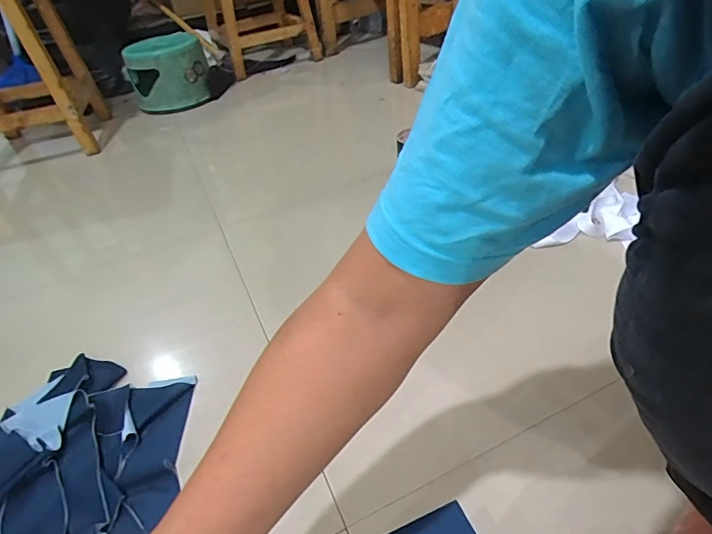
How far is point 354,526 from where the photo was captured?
42.3 centimetres

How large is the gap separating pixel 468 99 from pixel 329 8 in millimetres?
1686

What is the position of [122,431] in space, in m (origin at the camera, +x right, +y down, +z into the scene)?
(-0.265, 0.187, 0.512)

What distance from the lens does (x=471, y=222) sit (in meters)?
0.234

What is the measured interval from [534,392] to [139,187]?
38.83 inches

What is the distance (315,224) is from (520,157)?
0.633 meters

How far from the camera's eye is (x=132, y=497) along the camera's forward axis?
1.497ft

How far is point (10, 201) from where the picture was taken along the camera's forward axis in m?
1.065

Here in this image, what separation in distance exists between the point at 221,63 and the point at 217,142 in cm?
46.9

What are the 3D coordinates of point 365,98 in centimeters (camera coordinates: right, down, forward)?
(2.8, -49.3, 131.9)

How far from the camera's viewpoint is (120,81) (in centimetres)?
137.3

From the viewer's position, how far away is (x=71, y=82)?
1.116m

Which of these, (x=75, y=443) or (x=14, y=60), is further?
(x=14, y=60)

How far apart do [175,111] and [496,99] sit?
127.6 centimetres

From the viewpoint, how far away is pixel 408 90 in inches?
52.11

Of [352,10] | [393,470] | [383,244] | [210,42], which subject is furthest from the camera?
[352,10]

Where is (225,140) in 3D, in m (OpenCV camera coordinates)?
(-0.346, -0.335, 1.192)

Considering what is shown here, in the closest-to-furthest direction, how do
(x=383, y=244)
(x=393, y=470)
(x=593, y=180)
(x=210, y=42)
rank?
(x=593, y=180), (x=383, y=244), (x=393, y=470), (x=210, y=42)

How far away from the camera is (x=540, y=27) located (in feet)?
0.610

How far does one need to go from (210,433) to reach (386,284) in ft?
1.103

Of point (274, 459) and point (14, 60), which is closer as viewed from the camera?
point (274, 459)

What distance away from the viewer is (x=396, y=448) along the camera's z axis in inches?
18.84
